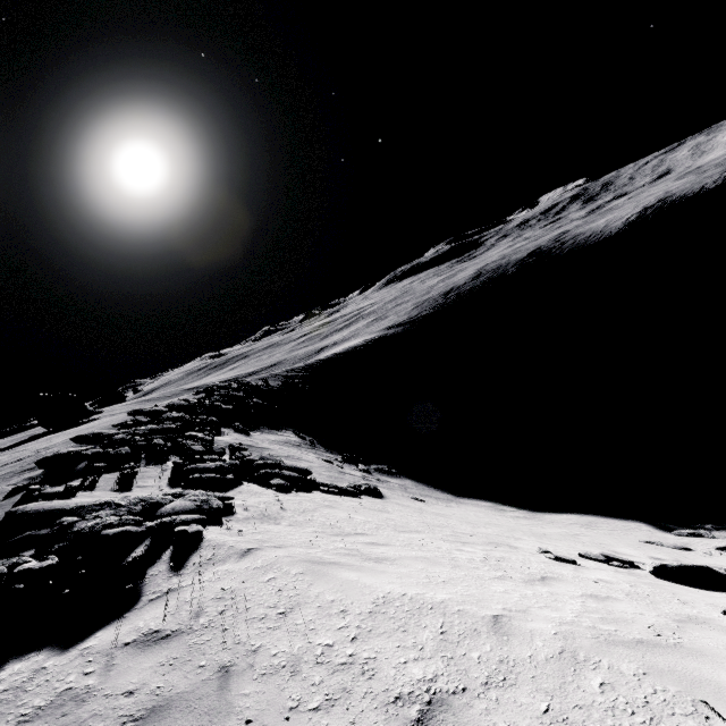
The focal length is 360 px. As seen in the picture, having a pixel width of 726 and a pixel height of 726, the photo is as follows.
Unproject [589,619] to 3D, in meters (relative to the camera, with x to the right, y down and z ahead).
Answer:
(2.88, 3.27, 4.62)

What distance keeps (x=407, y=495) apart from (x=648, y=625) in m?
14.9

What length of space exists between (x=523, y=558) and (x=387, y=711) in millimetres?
6739

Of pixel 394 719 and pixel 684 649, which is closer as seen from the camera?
pixel 394 719

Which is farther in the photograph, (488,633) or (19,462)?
(19,462)

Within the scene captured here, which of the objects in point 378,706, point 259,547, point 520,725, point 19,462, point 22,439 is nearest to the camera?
point 520,725

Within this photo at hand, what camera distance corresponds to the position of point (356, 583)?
5.17 m

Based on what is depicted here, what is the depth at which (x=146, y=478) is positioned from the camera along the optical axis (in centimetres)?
1304

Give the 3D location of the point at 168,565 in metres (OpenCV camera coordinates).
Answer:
(-3.33, 3.47, 6.22)

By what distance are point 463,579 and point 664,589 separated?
471 cm

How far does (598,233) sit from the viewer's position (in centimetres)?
6912

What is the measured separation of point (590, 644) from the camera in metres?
3.78

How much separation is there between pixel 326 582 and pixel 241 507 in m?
5.63

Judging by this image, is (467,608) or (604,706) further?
(467,608)

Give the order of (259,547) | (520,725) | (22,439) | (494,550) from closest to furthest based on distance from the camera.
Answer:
(520,725) < (259,547) < (494,550) < (22,439)

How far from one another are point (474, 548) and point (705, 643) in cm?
529

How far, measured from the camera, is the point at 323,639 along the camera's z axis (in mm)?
4164

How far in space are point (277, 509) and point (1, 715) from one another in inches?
274

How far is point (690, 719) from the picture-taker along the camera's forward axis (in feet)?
9.71

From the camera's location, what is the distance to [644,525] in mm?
18969

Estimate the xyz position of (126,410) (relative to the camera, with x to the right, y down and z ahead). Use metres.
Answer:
(-43.08, 8.58, 66.12)

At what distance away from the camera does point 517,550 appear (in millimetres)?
10102

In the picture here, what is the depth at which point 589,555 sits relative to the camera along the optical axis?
10.6 metres
